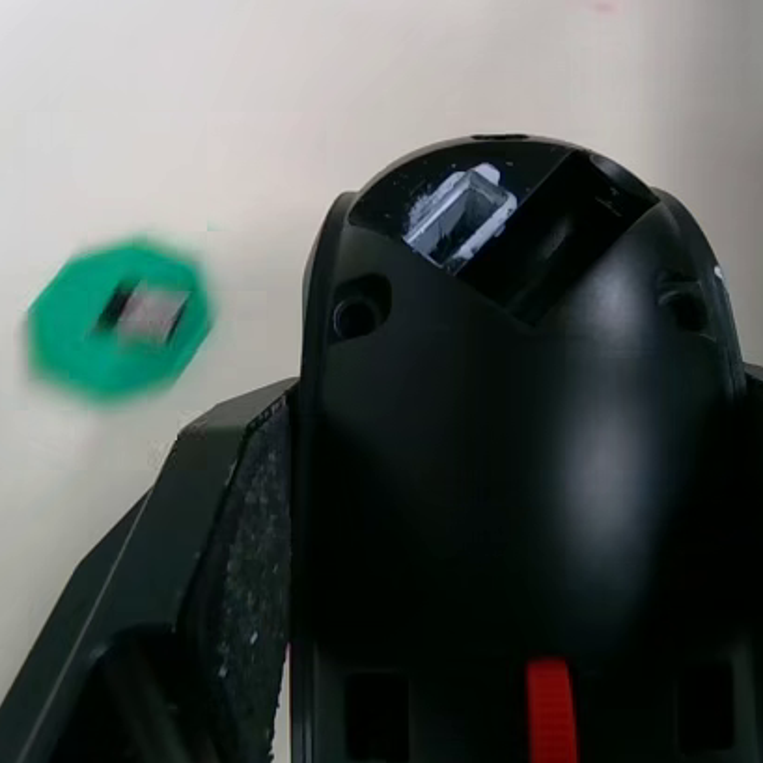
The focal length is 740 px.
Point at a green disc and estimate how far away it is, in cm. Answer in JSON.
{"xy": [120, 319], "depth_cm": 18.6}
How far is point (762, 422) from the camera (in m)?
0.086
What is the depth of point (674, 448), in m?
0.084
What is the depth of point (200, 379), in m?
0.180
